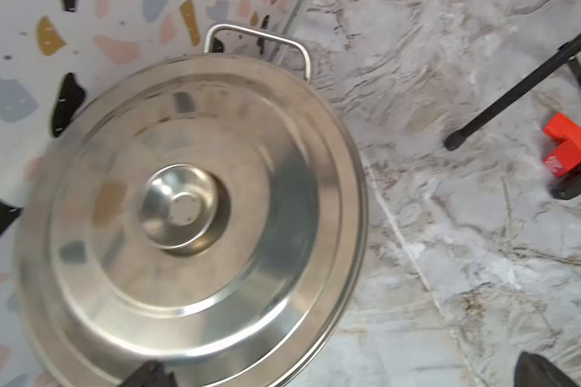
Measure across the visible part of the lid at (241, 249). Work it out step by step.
Physical size ≈ 26.7 cm
Endpoints: (30, 192), (356, 280)
Size in pixels = √((356 − 30)² + (280 − 192)²) = 338 px
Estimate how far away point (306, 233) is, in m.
0.263
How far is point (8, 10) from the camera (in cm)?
24.7
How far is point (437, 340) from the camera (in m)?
0.392
